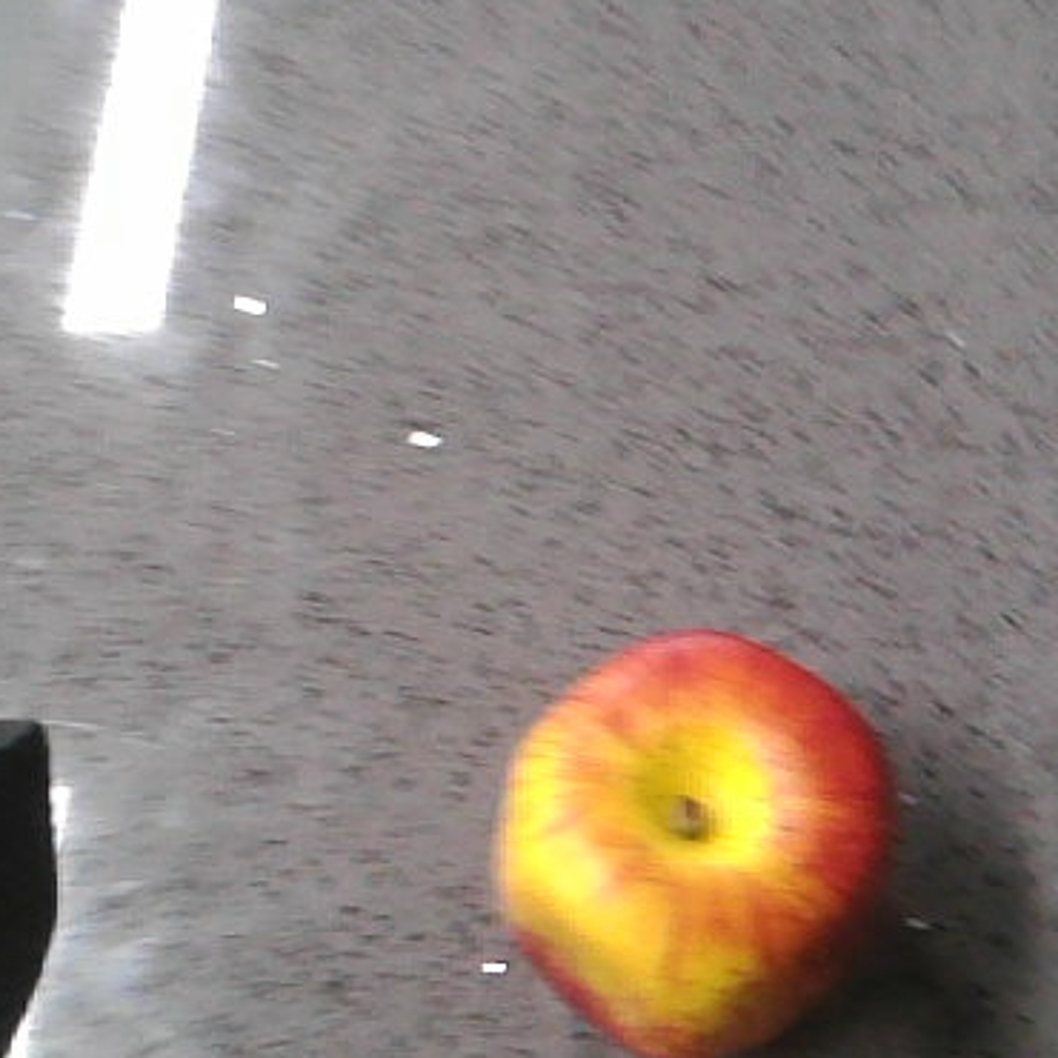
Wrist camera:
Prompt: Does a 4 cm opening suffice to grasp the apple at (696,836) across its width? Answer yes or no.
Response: No.

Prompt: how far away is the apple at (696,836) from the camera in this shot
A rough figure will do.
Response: Somewhere near 23 cm.

